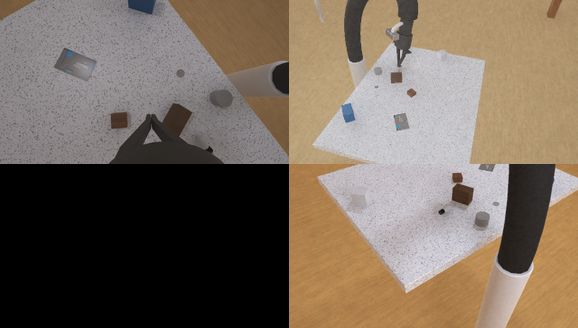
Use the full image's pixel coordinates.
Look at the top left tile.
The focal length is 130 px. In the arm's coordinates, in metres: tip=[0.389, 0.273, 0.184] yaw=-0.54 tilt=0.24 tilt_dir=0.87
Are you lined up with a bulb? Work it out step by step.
Bulb: pixel (203, 143)
Where the gripper would land: (144, 108)
Error right in the picture ≈ 0.126 m
Error up in the picture ≈ -0.072 m
Picture right, in the arm's axes = (cos(yaw), sin(yaw)) = (cos(-0.54), sin(-0.54)) = (0.858, -0.514)
Picture up, in the arm's axes = (-sin(yaw), cos(yaw)) = (0.514, 0.858)
Move = error right × picture right + error up × picture up = 0.126 × (0.858, -0.514) + (-0.072) × (0.514, 0.858) = (0.071, -0.127) m
New position = tip + move = (0.389, 0.273) + (0.071, -0.127) = (0.460, 0.146) m
Length of the move = √(0.071² + (-0.127)²) = 0.145 m
Lined up (within 0.02 m)? 0.145 ≥ 0.02, so no
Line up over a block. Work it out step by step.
Block: pixel (119, 120)
Where the gripper would land: (144, 108)
Error right in the picture ≈ -0.057 m
Error up in the picture ≈ -0.025 m
Picture right, in the arm's axes = (cos(yaw), sin(yaw)) = (cos(-0.54), sin(-0.54)) = (0.858, -0.514)
Picture up, in the arm's axes = (-sin(yaw), cos(yaw)) = (0.514, 0.858)
Move = error right × picture right + error up × picture up = -0.057 × (0.858, -0.514) + (-0.025) × (0.514, 0.858) = (-0.062, 0.008) m
New position = tip + move = (0.389, 0.273) + (-0.062, 0.008) = (0.327, 0.281) m
Length of the move = √((-0.062)² + 0.008²) = 0.063 m
Lined up already (within 0.02 m)? 0.063 ≥ 0.02, so no
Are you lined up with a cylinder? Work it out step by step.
Cylinder: pixel (221, 98)
Where the gripper would land: (144, 108)
Error right in the picture ≈ 0.171 m
Error up in the picture ≈ 0.026 m
Picture right, in the arm's axes = (cos(yaw), sin(yaw)) = (cos(-0.54), sin(-0.54)) = (0.858, -0.514)
Picture up, in the arm's axes = (-sin(yaw), cos(yaw)) = (0.514, 0.858)
Move = error right × picture right + error up × picture up = 0.171 × (0.858, -0.514) + 0.026 × (0.514, 0.858) = (0.160, -0.066) m
New position = tip + move = (0.389, 0.273) + (0.160, -0.066) = (0.549, 0.207) m
Length of the move = √(0.160² + (-0.066)²) = 0.173 m
Lined up (within 0.02 m)? 0.173 ≥ 0.02, so no
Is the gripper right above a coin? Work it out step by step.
Coin: pixel (180, 73)
Where the gripper would land: (144, 108)
Error right in the picture ≈ 0.086 m
Error up in the picture ≈ 0.086 m
Picture right, in the arm's axes = (cos(yaw), sin(yaw)) = (cos(-0.54), sin(-0.54)) = (0.858, -0.514)
Picture up, in the arm's axes = (-sin(yaw), cos(yaw)) = (0.514, 0.858)
Move = error right × picture right + error up × picture up = 0.086 × (0.858, -0.514) + 0.086 × (0.514, 0.858) = (0.118, 0.030) m
New position = tip + move = (0.389, 0.273) + (0.118, 0.030) = (0.507, 0.303) m
Length of the move = √(0.118² + 0.030²) = 0.122 m
Lined up (within 0.02 m)? 0.122 ≥ 0.02, so no
